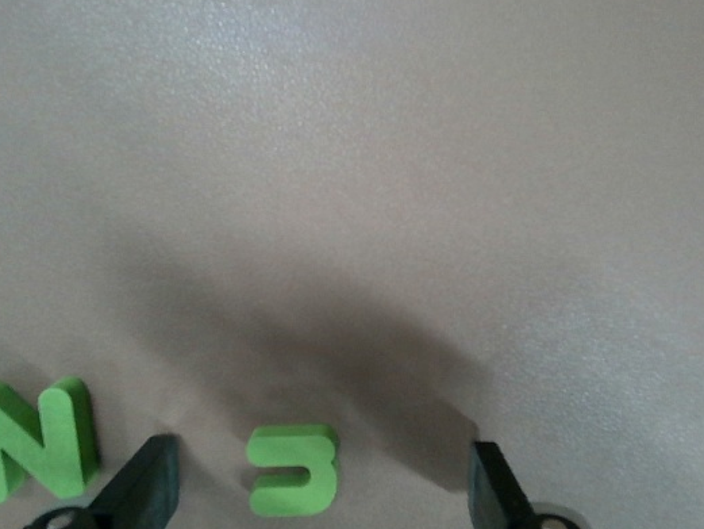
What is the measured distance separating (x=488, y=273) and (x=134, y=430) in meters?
0.11

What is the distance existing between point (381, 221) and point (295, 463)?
0.227 ft

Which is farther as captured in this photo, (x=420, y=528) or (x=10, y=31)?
(x=420, y=528)

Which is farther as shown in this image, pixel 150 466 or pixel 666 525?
pixel 666 525

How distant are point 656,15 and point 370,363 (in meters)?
0.12

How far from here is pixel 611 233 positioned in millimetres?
142

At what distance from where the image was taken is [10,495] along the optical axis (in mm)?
149

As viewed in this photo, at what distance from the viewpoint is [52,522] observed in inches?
4.09

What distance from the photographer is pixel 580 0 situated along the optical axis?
0.13 metres

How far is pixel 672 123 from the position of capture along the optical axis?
0.14 metres

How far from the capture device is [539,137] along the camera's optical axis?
138 millimetres

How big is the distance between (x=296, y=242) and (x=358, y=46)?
53 mm

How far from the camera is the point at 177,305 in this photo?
142 mm

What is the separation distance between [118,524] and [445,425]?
0.09 meters

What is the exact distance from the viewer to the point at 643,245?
0.14 meters

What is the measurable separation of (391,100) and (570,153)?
0.05 metres

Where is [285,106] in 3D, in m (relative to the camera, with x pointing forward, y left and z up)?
(0.135, 0.017, 0.041)

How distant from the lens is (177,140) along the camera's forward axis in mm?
136

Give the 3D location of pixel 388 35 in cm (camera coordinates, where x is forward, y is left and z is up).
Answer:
(13.3, -0.9, 5.8)

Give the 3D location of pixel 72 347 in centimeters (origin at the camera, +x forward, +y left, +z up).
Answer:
(14.3, 7.7, -2.3)
